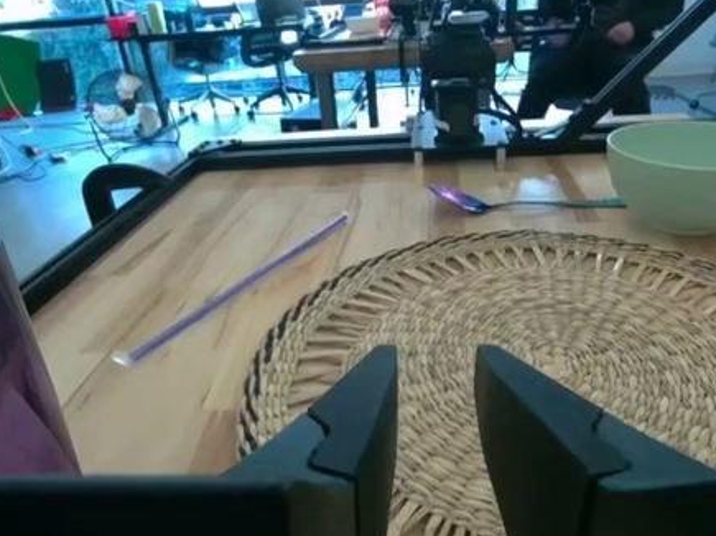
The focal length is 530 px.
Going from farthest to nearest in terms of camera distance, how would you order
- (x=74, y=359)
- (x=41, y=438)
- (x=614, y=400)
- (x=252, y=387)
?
(x=74, y=359) → (x=252, y=387) → (x=614, y=400) → (x=41, y=438)

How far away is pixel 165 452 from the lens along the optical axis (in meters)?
0.310

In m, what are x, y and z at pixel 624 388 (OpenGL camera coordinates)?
(0.159, -0.072, -0.306)

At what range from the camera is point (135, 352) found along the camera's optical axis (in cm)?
40.1

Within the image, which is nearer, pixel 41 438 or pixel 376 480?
pixel 376 480

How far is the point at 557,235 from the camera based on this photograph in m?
0.488

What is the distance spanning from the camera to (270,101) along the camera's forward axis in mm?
4953

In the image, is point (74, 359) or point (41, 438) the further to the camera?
point (74, 359)

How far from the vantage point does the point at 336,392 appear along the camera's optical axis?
8.2 centimetres

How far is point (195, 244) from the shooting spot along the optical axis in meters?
0.569

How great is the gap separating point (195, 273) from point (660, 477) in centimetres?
49.1

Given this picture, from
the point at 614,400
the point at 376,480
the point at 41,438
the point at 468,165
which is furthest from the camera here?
the point at 468,165

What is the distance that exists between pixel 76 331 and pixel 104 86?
515.4cm

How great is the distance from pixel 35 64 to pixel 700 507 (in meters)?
5.934

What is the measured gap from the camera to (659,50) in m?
0.647

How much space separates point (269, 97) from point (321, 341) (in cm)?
479.0

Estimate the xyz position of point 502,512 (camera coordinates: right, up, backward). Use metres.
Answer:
(0.024, -0.041, -0.087)

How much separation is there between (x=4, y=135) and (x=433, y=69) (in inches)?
213.84

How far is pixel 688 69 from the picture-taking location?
358.1 centimetres

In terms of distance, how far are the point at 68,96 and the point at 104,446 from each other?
5559 mm

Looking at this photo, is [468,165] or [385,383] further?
[468,165]

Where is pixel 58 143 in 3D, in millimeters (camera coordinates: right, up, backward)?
(-2673, 1112, -4937)

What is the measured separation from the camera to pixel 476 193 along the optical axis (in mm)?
620
